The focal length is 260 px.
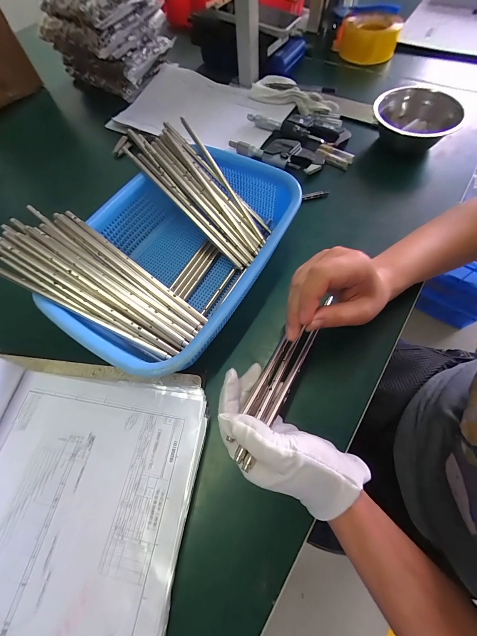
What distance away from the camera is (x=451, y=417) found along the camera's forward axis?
0.935 ft

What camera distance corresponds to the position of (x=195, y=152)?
34.4 centimetres

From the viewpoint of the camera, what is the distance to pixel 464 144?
1.305 ft

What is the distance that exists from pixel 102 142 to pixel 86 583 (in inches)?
34.03

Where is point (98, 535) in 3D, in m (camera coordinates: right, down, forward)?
(-0.120, 0.187, 0.236)

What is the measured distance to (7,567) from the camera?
9.25 inches

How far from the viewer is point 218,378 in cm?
30.1

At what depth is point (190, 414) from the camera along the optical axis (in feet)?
0.890

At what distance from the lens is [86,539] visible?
9.30 inches

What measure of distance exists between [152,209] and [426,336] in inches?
42.98

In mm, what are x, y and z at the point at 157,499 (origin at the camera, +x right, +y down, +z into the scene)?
(-73, 163, 245)

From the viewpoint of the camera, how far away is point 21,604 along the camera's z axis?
0.222 metres

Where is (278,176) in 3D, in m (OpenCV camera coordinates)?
(0.049, -0.175, 0.318)

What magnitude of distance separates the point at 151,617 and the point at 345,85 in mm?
844

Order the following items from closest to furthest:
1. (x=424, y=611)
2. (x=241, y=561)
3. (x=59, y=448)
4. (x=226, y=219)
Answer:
(x=424, y=611), (x=241, y=561), (x=59, y=448), (x=226, y=219)

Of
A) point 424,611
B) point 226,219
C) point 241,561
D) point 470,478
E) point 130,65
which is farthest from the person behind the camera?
point 130,65

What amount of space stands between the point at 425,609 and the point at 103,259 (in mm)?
405

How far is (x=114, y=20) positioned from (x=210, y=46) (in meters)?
0.173

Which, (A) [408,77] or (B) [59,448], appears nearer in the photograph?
(B) [59,448]

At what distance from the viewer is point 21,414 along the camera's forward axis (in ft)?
0.937

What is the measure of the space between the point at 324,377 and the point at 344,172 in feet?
1.078

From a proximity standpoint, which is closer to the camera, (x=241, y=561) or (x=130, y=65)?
(x=241, y=561)

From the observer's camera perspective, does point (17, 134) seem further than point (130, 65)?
Yes
